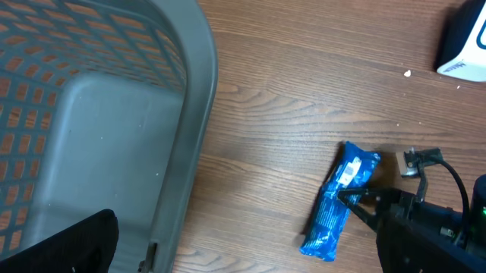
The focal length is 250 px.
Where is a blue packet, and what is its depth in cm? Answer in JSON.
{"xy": [358, 162], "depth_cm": 38.5}
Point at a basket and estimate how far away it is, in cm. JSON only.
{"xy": [108, 61], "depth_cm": 32.9}
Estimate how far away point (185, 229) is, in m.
0.415
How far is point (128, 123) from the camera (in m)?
0.413
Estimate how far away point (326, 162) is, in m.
0.415
